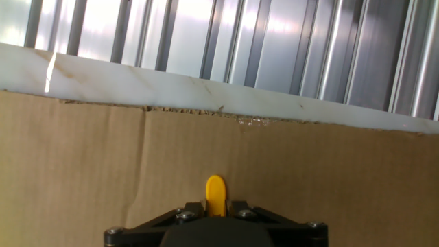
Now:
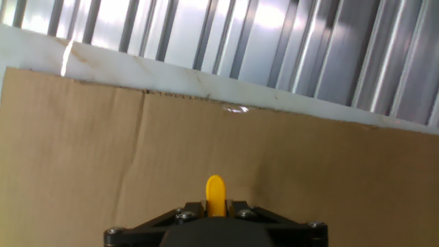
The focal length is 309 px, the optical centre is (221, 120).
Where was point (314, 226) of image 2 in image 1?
on the gripper
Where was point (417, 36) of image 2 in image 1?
out of view
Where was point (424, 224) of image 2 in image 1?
out of view
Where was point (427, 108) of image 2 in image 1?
out of view
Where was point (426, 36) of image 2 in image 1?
out of view
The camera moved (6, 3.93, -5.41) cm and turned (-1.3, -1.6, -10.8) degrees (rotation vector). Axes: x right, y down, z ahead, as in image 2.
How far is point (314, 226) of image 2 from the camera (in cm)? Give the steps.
Same point in image 1: it moves with the camera, so can't triangulate
Depth by eye ≈ 12.2 cm
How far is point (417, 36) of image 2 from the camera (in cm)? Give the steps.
Same point in image 1: out of view, so can't triangulate
Depth by eye ≈ 30.7 cm
